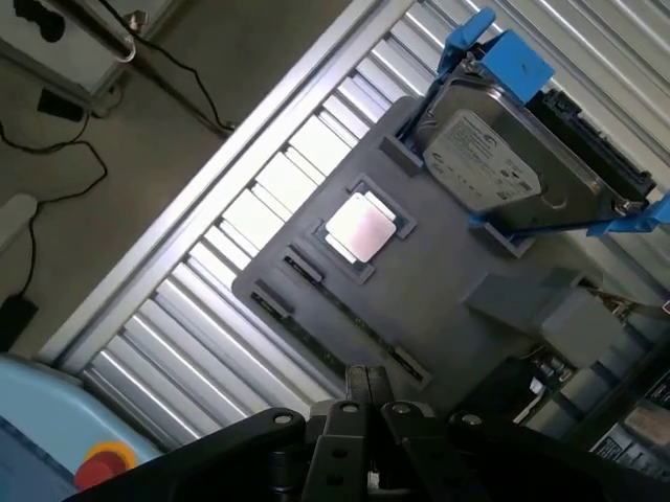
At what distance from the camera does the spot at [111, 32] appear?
373 millimetres.
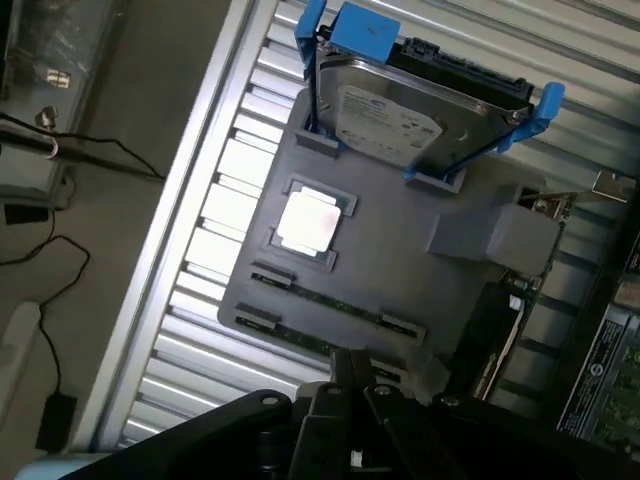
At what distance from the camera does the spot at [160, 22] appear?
1132 millimetres.
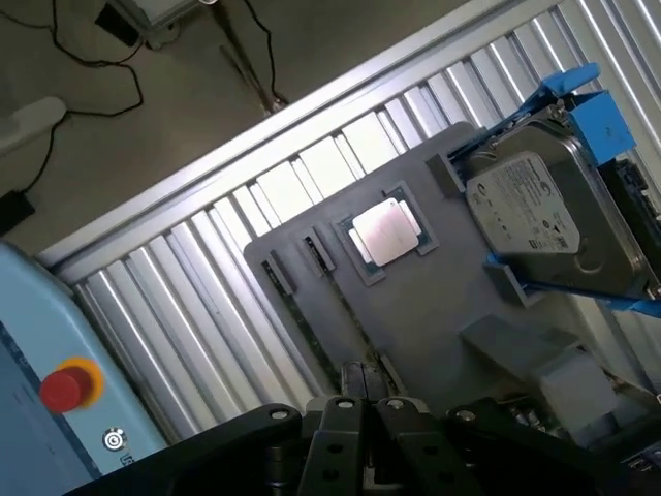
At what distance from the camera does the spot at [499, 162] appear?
235 millimetres.
